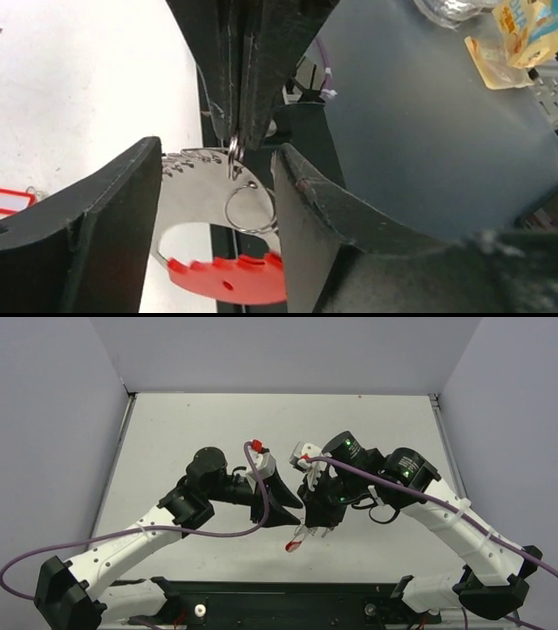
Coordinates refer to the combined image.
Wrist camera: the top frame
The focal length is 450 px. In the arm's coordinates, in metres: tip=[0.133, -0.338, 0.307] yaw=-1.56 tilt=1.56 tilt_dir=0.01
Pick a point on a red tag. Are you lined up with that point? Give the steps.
Red tag: at (8, 198)
Spot straight below the gripper: (216, 150)
Offset right in the image: about -0.141 m
Offset up in the image: about 0.098 m, after correcting for the viewing angle (in raw pixels, the point is below the landing spot)
Image right, in the arm's axes = (cos(yaw), sin(yaw)) = (cos(-1.56), sin(-1.56)) = (0.011, -1.000)
Image up, in the arm's axes = (-sin(yaw), cos(yaw)) = (1.000, 0.011)
Move = offset right * image right + offset up * image up = -0.141 * (0.011, -1.000) + 0.098 * (1.000, 0.011) = (0.096, 0.142) m
New position = tip + move = (0.133, -0.338) + (0.096, 0.142) = (0.229, -0.196) m
Length of the move = sqrt(0.096^2 + 0.142^2) = 0.171 m
Lined up (within 0.02 m)? 0.171 >= 0.02, so no
